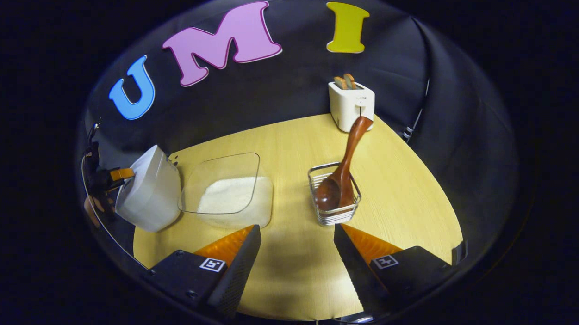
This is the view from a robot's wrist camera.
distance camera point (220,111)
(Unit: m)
0.530 m
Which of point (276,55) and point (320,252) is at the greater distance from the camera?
point (276,55)
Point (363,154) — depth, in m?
0.393 m
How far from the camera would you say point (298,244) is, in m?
0.249 m
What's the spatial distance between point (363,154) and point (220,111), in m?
0.551 m
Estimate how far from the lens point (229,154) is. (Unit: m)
0.541 m
